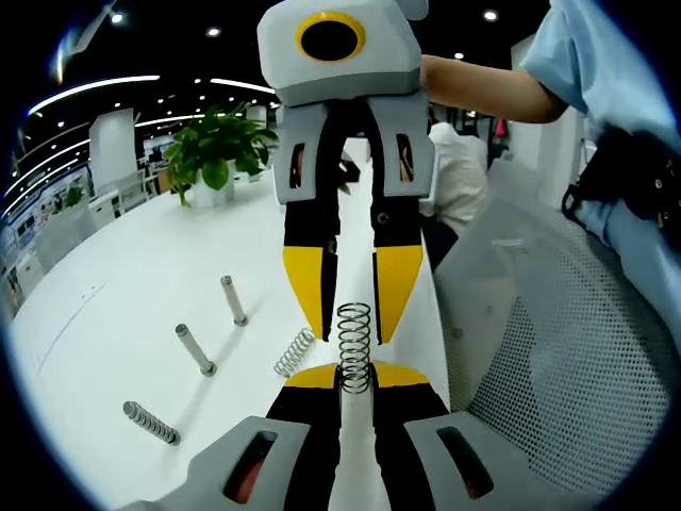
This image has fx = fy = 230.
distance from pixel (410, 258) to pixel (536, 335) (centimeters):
15.7
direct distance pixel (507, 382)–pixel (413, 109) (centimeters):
21.9
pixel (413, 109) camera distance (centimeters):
9.7
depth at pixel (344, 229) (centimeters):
44.3
